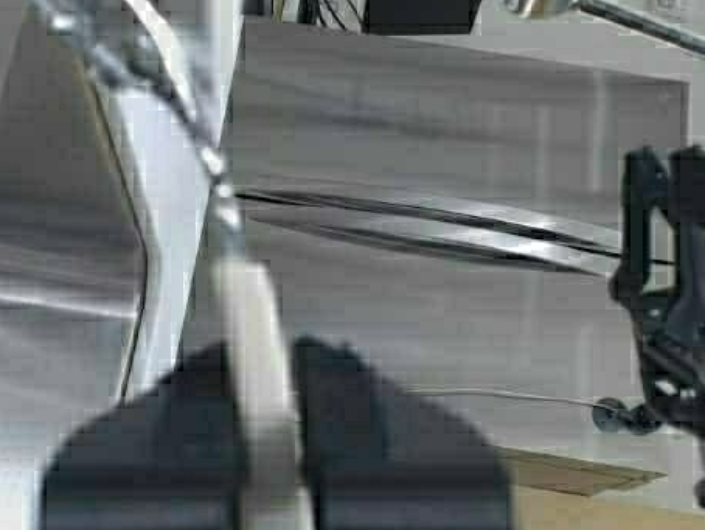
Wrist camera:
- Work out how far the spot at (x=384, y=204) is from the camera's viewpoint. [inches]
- About 62.8 in from the camera.
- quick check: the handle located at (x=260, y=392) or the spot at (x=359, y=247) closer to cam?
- The handle located at (x=260, y=392) is nearer the lens.
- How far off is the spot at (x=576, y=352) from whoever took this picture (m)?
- The spot at (x=576, y=352) sits about 1.546 m away.
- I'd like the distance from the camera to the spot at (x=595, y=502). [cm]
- I'd estimate 166.9 cm.
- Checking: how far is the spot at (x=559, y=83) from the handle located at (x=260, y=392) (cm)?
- It comes to 169.0 cm.
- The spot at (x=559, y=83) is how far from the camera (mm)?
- Approximately 1740 mm.
